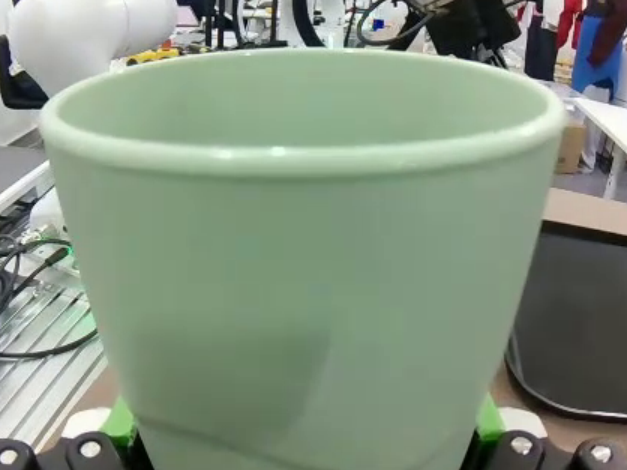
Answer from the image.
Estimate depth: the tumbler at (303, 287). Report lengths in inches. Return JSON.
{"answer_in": 2.4}
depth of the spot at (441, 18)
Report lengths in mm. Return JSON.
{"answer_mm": 495}
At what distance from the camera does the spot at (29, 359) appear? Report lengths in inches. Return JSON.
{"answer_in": 22.7}
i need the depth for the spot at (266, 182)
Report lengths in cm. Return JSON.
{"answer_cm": 5.3}
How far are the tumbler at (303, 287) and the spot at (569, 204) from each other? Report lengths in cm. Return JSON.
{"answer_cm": 79.1}
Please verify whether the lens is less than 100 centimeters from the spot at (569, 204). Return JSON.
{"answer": true}
